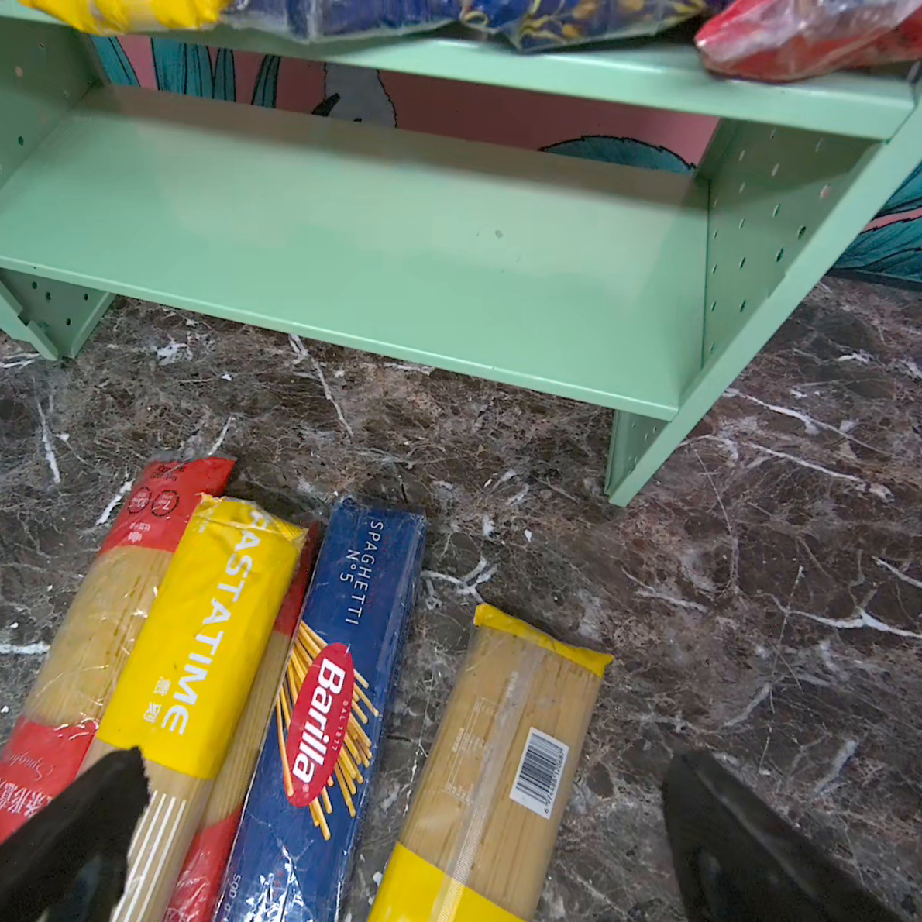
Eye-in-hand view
sideways offset the yellow PASTATIME bag at (172, 714) vs gripper Left by 12.2 cm.
How far ahead of the fingertips is the blue Barilla pack at (317, 763), measured along the gripper's pointing direction? ~13.3 cm.
The blue Barilla pack at (317, 763) - right of the hand or not? (yes/no) No.
fingers to the red pack at (772, 40) how far ~18.7 cm.
Camera-to-yellow PASTATIME bag at (172, 714) range? ~28.4 cm.
